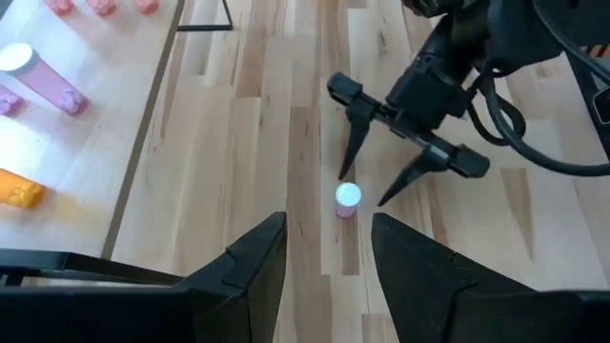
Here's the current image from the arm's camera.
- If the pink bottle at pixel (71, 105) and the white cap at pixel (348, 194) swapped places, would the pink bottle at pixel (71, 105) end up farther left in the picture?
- No
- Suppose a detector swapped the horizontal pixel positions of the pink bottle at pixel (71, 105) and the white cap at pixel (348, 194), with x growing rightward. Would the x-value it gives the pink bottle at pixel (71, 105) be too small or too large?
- Too large
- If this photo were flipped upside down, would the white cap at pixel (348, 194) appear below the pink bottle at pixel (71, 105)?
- No
